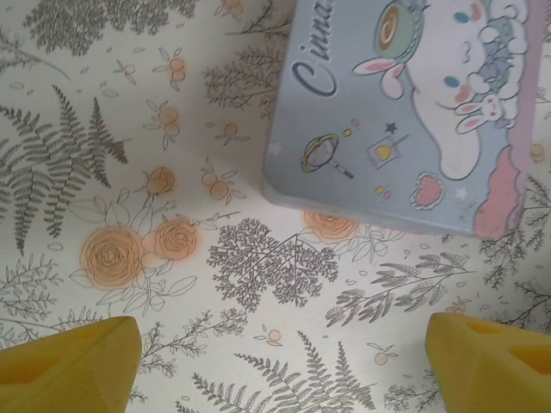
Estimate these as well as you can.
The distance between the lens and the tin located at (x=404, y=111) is 15.9 cm.
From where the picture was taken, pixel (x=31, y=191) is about 21.4 cm away.
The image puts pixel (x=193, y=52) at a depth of 23.1 cm.
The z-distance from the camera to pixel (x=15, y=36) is 22.2 cm.
